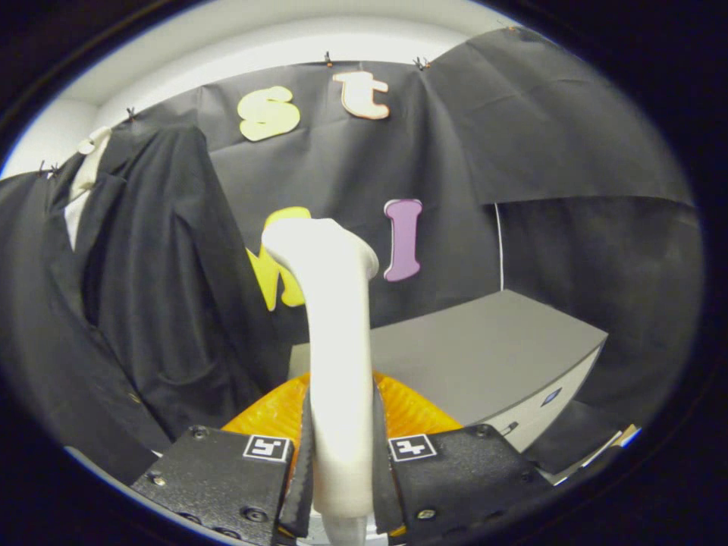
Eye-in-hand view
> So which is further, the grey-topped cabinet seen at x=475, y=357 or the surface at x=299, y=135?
the surface at x=299, y=135
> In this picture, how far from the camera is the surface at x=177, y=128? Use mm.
201 millimeters
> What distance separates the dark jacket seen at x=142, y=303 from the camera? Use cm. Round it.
19 centimeters
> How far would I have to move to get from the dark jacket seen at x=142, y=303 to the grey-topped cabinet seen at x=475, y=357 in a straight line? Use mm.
480 millimeters
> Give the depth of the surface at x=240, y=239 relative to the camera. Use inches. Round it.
11 inches
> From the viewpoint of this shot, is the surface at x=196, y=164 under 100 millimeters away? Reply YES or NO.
NO
